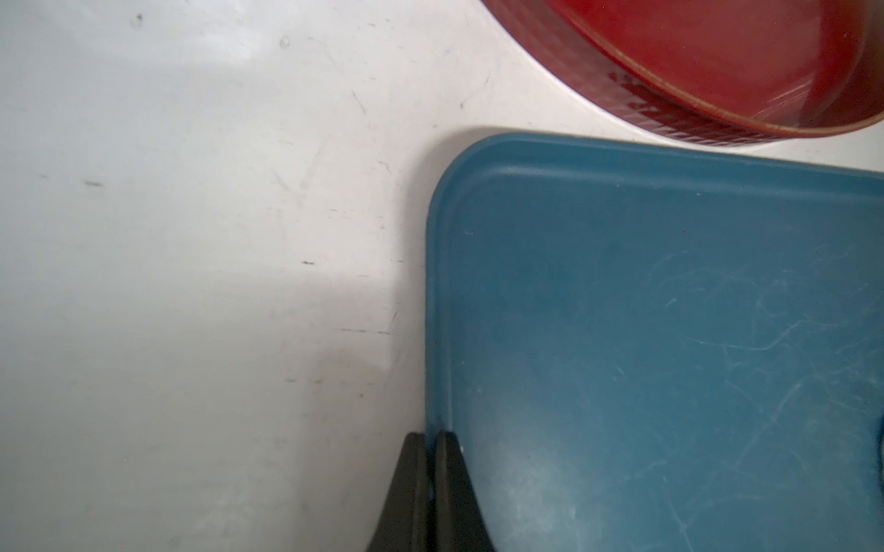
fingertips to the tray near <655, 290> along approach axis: 3.9 cm
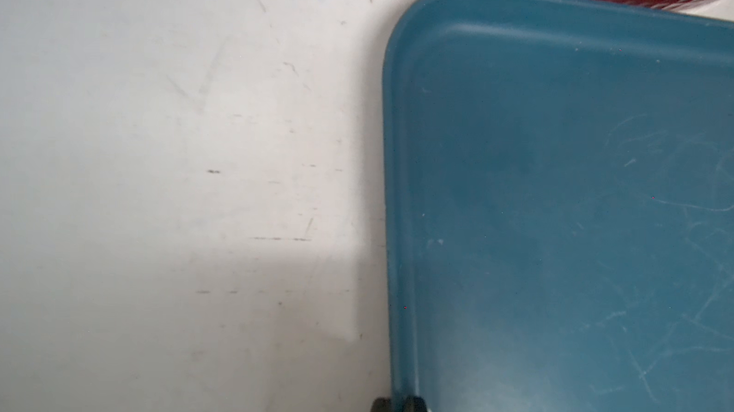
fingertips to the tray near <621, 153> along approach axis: 5.8 cm
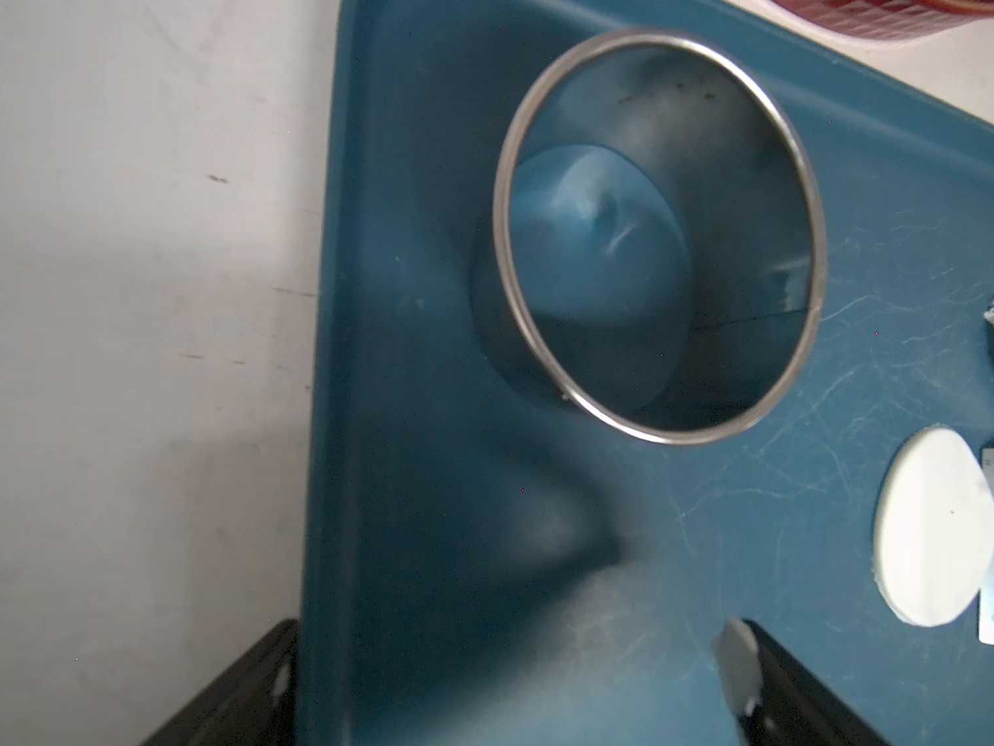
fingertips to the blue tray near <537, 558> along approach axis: 1.9 cm
